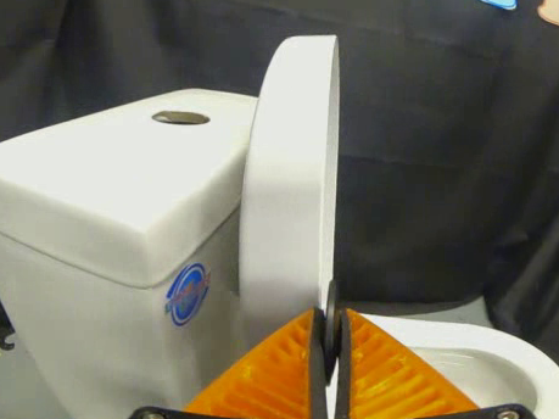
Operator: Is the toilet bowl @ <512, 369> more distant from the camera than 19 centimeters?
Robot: yes
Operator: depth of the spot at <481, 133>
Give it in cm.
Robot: 100.8 centimeters
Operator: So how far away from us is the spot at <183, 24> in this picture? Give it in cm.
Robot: 85.1 centimeters
